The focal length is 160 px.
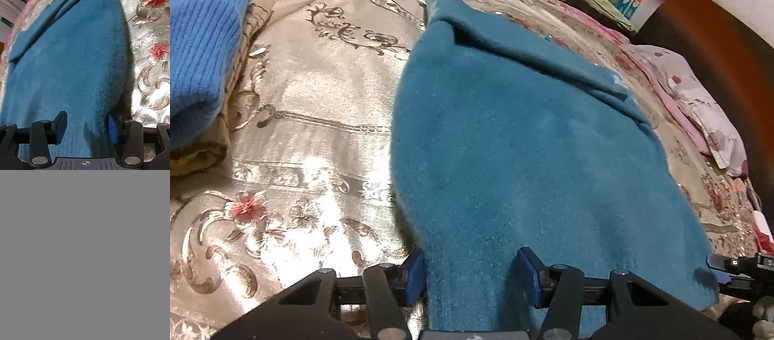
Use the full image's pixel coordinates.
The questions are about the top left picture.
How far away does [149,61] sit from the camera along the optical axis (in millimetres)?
163

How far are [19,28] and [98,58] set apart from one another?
1.036 metres

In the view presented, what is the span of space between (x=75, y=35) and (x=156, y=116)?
0.204m

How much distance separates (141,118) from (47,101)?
0.169 meters

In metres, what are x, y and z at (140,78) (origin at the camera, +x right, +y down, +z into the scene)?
(0.061, -0.007, 0.164)

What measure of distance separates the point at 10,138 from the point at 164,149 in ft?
0.247

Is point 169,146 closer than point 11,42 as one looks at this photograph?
Yes

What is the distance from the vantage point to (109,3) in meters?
0.232

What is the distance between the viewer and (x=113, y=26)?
0.653 feet

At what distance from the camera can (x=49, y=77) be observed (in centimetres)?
29.2

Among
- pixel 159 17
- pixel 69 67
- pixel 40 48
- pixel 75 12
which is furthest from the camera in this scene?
pixel 40 48

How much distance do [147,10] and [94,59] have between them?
10.2 cm

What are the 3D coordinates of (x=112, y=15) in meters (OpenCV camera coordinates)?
(0.040, -0.103, 0.216)

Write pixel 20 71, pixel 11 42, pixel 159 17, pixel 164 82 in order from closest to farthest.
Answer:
pixel 164 82 → pixel 159 17 → pixel 20 71 → pixel 11 42

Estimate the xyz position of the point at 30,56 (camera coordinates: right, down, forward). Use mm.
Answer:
(-147, -75, 406)

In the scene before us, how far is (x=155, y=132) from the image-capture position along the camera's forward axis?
82 millimetres

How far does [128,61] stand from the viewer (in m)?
0.185

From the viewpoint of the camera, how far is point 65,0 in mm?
341

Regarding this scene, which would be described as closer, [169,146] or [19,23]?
[169,146]

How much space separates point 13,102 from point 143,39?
0.359m

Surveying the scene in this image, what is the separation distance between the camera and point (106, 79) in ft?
0.536

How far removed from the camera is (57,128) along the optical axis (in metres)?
0.095

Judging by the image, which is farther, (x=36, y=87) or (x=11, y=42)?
(x=11, y=42)
